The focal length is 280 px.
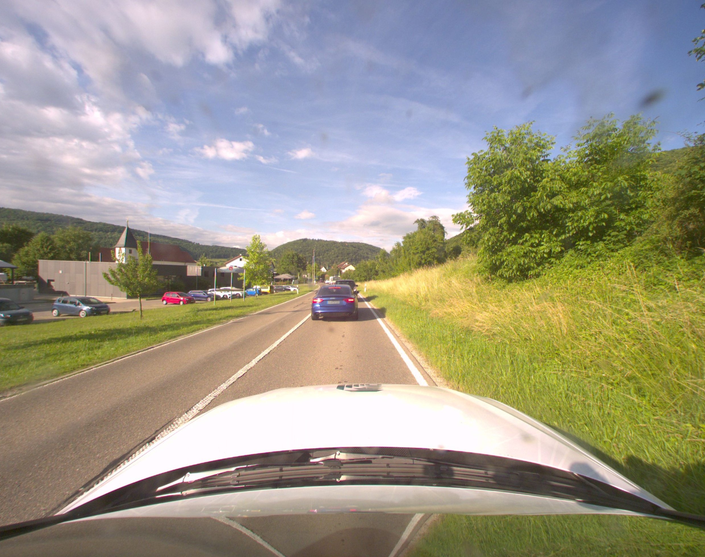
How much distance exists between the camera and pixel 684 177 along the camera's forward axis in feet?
16.6

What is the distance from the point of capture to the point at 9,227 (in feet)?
203

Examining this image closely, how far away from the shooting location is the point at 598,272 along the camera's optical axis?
7.52 meters

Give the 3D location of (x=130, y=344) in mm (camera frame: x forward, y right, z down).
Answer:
(7450, -5961, 1759)

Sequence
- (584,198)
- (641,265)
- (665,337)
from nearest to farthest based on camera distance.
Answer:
1. (665,337)
2. (641,265)
3. (584,198)

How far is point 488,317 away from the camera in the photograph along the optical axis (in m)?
6.22

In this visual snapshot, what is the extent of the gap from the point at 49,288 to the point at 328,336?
5503cm

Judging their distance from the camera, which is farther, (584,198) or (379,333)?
(584,198)

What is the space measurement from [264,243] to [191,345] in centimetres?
3012

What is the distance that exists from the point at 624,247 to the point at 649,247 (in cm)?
97

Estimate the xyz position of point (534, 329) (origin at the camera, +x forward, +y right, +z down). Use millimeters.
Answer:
(5402, 3601, 1000)

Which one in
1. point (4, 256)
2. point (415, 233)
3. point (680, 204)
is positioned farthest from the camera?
point (4, 256)

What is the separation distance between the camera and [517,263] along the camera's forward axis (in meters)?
10.3

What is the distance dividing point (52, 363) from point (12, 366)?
3.07 ft

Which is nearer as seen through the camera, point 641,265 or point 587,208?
point 641,265

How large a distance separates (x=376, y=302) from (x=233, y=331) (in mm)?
10232

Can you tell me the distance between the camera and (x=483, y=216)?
11.6m

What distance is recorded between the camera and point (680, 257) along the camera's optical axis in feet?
20.5

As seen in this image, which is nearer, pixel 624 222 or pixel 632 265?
pixel 632 265

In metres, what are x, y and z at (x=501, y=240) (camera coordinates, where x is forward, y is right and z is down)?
(11.34, 6.20, -1.56)

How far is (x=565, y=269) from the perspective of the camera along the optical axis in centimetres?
921

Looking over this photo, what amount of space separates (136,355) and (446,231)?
268 feet

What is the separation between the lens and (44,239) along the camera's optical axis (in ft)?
173
